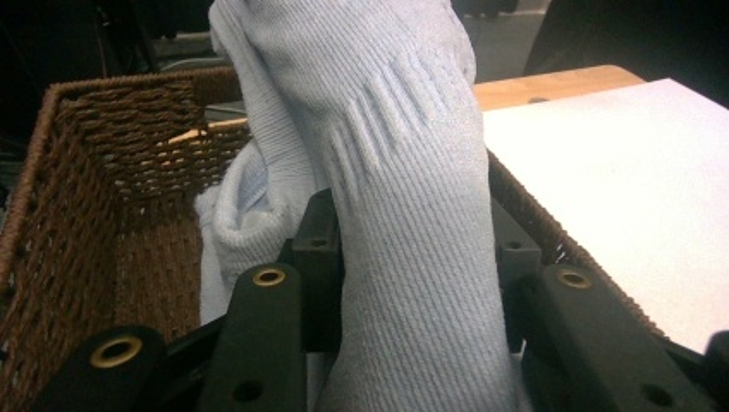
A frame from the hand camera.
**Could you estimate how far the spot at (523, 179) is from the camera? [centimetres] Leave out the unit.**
41.1

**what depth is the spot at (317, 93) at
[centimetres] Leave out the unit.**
8.8

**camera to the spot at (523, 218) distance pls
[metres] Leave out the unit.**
0.219

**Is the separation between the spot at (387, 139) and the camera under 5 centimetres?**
No.

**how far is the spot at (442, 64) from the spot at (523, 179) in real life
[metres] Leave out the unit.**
0.362

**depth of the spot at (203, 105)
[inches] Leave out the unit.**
11.7

